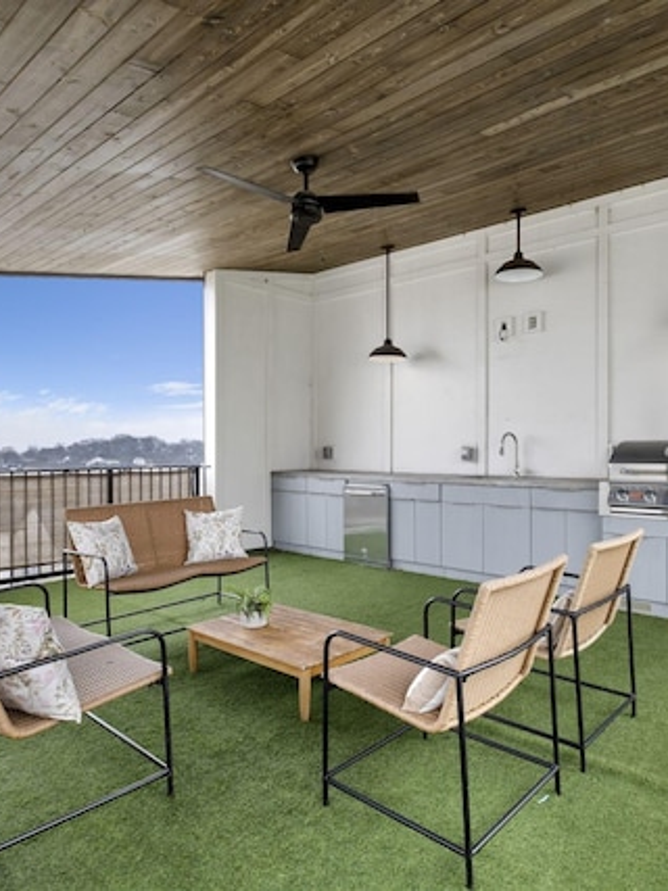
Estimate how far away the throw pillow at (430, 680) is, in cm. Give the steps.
Endpoints: (451, 648), (417, 713)
Actual size ~ 24.3 cm
Size in the image = sqrt((451 - 417)**2 + (713 - 648)**2) = 73 px
Focal length ~ 640 px
Depth = focal length * actual size / size in the image = 640 * 24.3 / 73 = 213.0 cm
